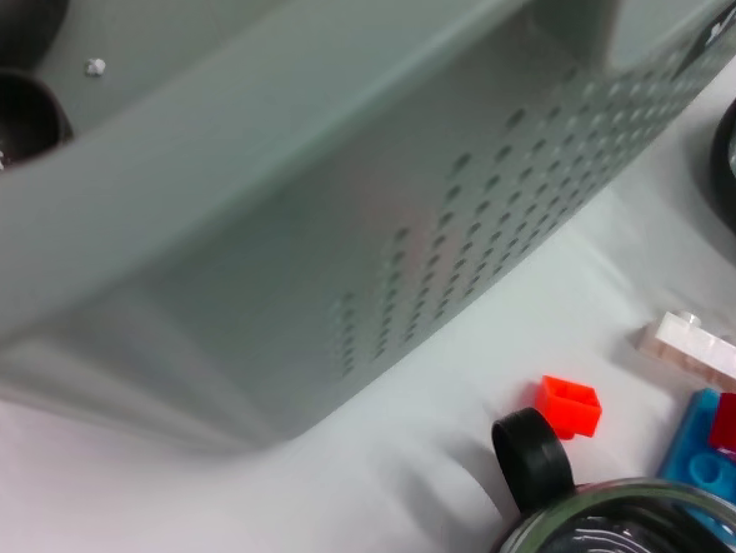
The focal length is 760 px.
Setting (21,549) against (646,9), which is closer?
(646,9)

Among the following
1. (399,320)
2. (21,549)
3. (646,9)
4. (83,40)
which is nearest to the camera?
(646,9)

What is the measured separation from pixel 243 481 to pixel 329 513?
27mm

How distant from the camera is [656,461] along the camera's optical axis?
9.08 inches

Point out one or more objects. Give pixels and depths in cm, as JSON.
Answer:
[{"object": "teacup", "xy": [612, 531], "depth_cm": 20.0}]

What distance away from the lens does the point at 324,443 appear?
0.749 feet

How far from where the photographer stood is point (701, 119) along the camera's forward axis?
266mm

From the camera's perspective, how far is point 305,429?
8.52 inches

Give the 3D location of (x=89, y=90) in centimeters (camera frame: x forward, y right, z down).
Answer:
(25.9, -9.5, -6.3)

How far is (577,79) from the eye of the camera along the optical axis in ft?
0.37

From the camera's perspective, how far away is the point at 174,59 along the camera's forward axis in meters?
0.27

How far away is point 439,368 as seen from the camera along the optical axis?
23.7 centimetres

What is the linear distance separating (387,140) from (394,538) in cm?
16.7

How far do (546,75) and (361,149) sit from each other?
36mm

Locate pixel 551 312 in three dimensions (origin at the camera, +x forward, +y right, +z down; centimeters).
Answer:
(24.4, 5.8, 1.1)

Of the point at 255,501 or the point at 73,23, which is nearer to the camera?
the point at 255,501

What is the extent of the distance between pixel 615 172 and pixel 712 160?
0.05 meters

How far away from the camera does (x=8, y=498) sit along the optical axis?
22.1cm
